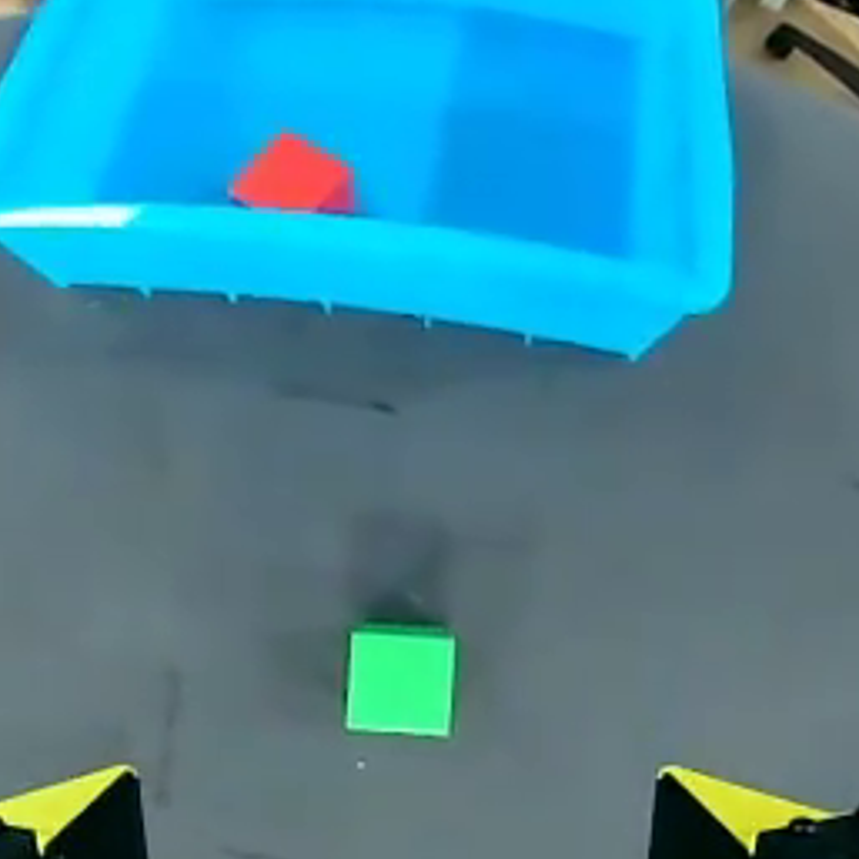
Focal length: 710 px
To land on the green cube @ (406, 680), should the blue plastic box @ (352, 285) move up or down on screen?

Down.

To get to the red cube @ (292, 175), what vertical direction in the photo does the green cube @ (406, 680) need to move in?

Up.

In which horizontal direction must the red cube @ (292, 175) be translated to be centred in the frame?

Right.

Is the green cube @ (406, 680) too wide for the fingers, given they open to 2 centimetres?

Yes.

